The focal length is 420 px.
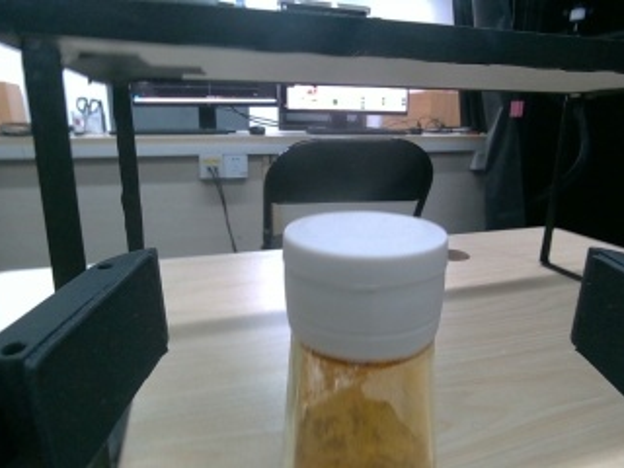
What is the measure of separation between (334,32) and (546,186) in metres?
1.58

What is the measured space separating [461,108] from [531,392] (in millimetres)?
2166

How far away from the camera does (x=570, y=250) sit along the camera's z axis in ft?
1.97

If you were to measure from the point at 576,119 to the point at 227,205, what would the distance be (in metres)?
1.27

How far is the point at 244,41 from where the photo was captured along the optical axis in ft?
0.64

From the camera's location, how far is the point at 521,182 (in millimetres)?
1513

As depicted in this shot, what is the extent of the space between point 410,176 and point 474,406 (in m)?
0.89

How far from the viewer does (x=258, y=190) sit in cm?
161.4

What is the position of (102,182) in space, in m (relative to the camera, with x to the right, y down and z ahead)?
(-0.704, -0.174, 1.445)

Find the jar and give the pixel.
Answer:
(363, 330)

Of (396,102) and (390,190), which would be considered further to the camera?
(396,102)

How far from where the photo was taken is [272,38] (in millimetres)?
198

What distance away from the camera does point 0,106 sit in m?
3.01

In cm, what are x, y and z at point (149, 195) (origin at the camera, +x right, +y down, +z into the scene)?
(-56.8, -13.3, 150.1)

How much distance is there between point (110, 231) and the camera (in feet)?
4.89

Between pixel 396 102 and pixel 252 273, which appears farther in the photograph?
pixel 396 102

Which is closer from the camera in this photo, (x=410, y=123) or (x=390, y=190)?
(x=390, y=190)

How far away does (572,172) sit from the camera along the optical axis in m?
1.47
